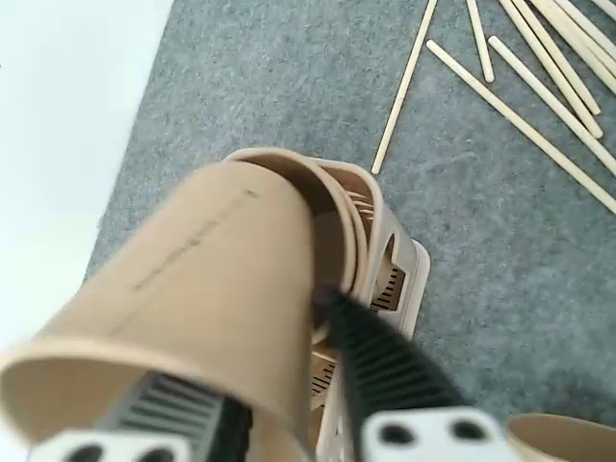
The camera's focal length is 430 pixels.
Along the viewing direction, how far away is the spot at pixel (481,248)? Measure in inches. Roughly 10.8 in.
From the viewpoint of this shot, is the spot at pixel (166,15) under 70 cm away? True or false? True
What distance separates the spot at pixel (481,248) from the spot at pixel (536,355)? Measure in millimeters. That's roughly 69 mm.
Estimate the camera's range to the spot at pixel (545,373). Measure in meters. It's about 0.254 m away.
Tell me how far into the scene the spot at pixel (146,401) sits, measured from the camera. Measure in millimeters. 85 mm from the camera.
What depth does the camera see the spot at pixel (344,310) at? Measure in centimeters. I'd say 11.4 cm.
